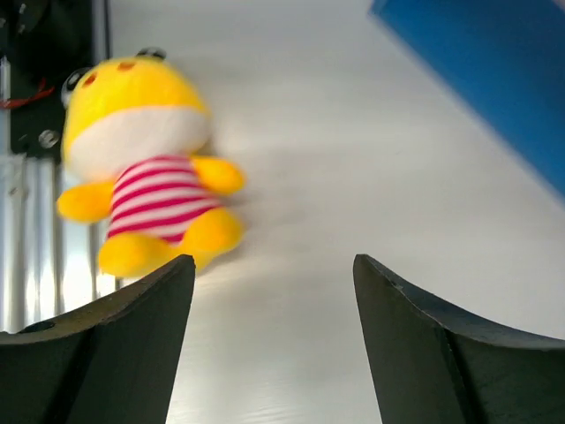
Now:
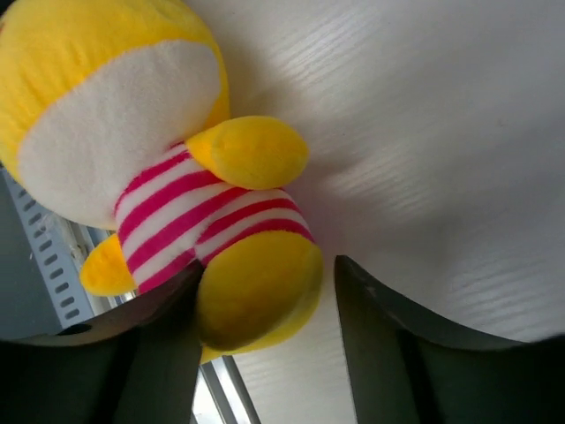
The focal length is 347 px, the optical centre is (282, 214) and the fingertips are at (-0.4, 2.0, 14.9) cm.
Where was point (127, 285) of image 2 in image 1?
[95, 215]
